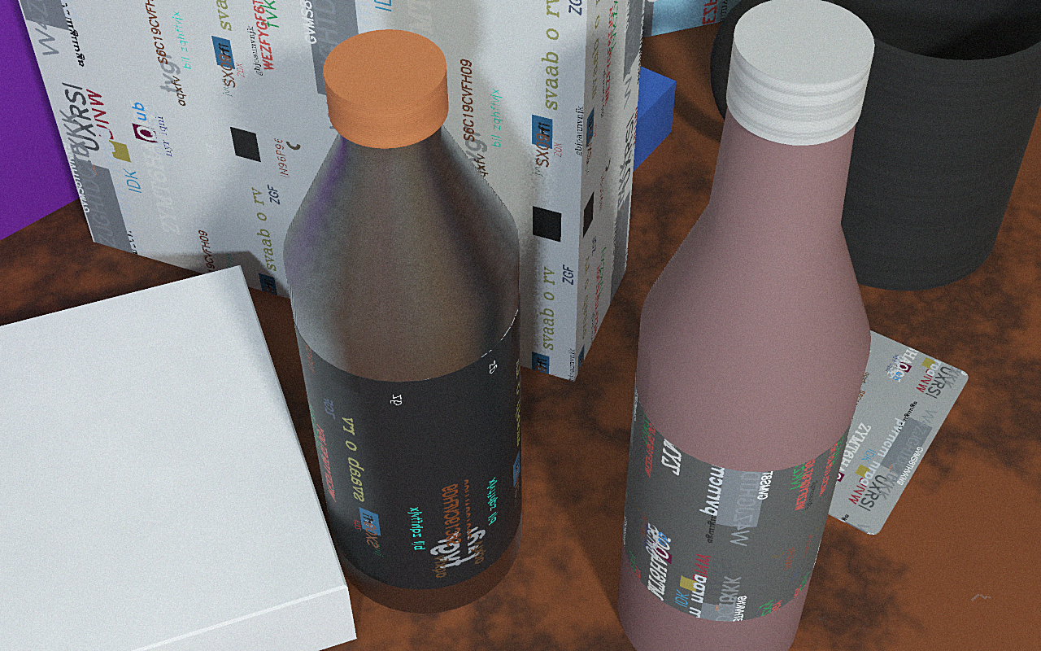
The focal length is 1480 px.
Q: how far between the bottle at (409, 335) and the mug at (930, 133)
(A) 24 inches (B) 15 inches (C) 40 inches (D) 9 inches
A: D
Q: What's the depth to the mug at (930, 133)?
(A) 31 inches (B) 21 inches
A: B
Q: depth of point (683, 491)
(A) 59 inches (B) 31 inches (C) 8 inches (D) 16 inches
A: D
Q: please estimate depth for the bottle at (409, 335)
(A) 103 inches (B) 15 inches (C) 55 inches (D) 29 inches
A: B
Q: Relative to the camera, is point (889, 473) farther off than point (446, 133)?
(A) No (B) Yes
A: B
